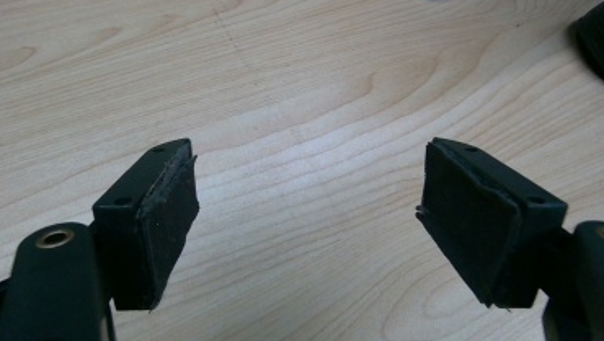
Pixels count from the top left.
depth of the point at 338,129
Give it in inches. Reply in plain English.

The point at 338,129 lies at roughly 7.8 inches from the camera.

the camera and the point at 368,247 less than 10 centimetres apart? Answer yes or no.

No.

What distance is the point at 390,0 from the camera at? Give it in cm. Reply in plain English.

Seen from the camera, the point at 390,0 lies at a depth of 26.4 centimetres.

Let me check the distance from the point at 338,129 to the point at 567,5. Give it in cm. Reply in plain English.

The direct distance between the point at 338,129 and the point at 567,5 works out to 23.0 centimetres.

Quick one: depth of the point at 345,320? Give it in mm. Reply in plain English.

The point at 345,320 appears at a camera distance of 150 millimetres.

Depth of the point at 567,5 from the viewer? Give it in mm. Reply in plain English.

Measured from the camera, the point at 567,5 is 284 millimetres away.

